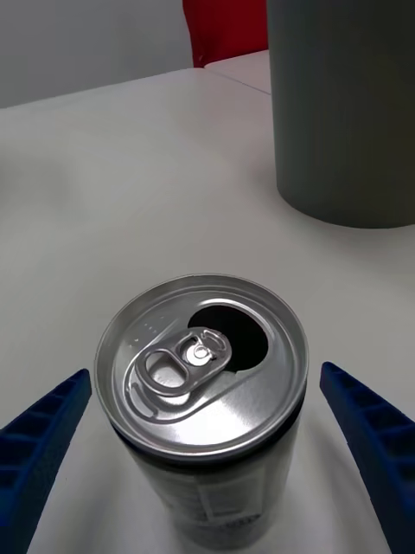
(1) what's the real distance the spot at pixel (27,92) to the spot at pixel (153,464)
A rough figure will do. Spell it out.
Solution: One thousand five hundred ninety millimetres
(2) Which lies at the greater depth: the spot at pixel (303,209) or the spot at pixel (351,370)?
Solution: The spot at pixel (303,209)
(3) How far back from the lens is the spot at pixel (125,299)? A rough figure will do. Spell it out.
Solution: Two hundred thirty-nine millimetres
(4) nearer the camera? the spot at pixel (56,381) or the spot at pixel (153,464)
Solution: The spot at pixel (153,464)
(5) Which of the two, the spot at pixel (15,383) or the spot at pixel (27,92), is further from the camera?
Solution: The spot at pixel (27,92)
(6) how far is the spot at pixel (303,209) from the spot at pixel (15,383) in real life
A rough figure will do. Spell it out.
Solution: Two hundred fifty-five millimetres
